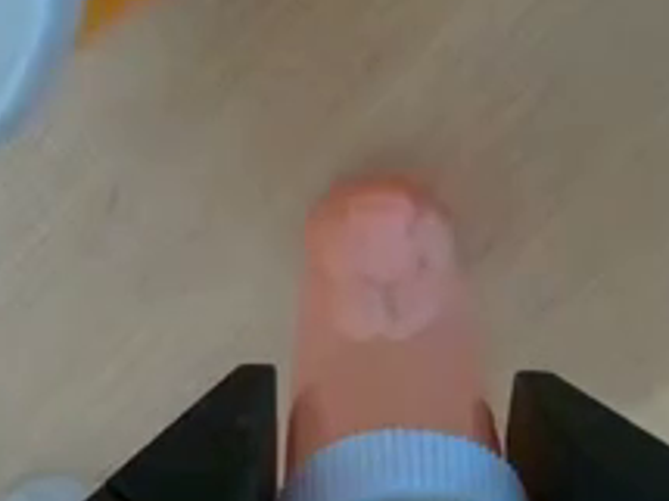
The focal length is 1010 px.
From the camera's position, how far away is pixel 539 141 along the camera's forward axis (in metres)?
0.13

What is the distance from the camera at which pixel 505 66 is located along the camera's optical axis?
5.10 inches

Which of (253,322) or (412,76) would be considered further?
(253,322)

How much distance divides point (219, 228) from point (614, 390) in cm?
6.3

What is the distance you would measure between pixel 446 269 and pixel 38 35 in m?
0.07

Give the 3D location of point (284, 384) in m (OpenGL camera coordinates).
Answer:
(-0.008, -0.021, -0.155)

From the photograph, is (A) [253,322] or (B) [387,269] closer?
(B) [387,269]

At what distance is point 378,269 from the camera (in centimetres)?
12.7

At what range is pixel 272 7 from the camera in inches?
5.11

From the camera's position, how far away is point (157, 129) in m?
0.14

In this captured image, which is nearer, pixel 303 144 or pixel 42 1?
pixel 42 1

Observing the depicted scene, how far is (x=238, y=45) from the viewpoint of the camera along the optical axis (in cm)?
13.3

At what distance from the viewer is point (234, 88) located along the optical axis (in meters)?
0.14

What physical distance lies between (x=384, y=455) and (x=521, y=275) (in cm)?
6.3

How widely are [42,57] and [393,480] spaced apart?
43 mm

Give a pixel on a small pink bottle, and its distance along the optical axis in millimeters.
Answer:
(381, 350), 109 millimeters

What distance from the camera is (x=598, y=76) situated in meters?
0.13

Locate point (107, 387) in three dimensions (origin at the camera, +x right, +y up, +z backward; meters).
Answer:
(-0.037, -0.022, -0.161)
